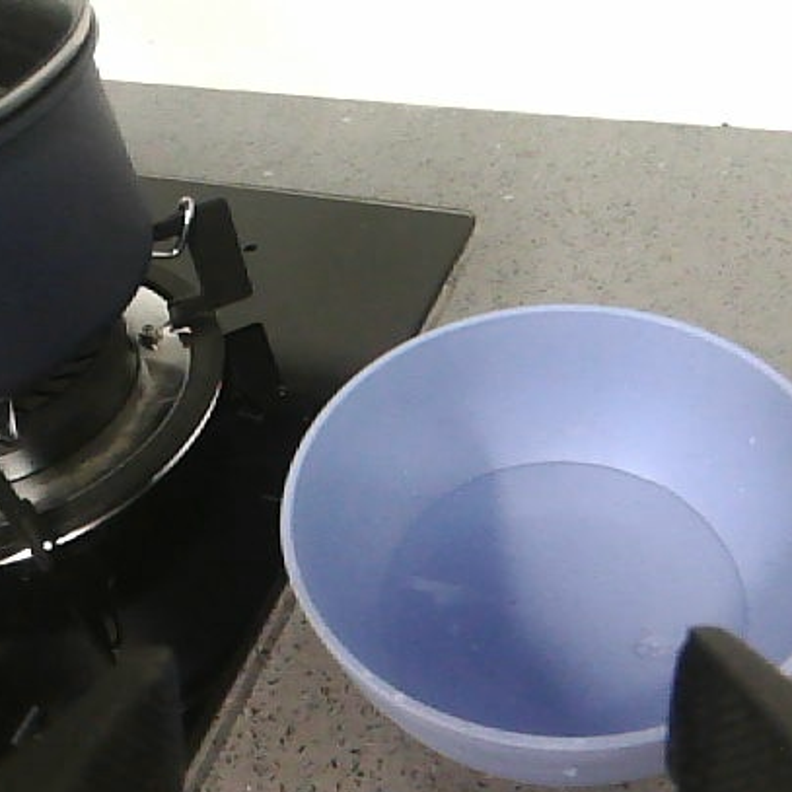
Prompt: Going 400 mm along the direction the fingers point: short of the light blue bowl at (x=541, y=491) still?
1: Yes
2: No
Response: 2

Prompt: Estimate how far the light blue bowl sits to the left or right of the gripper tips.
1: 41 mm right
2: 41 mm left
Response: 1

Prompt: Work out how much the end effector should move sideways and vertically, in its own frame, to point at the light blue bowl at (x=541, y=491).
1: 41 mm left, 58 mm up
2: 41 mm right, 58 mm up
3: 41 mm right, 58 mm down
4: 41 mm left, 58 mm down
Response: 3

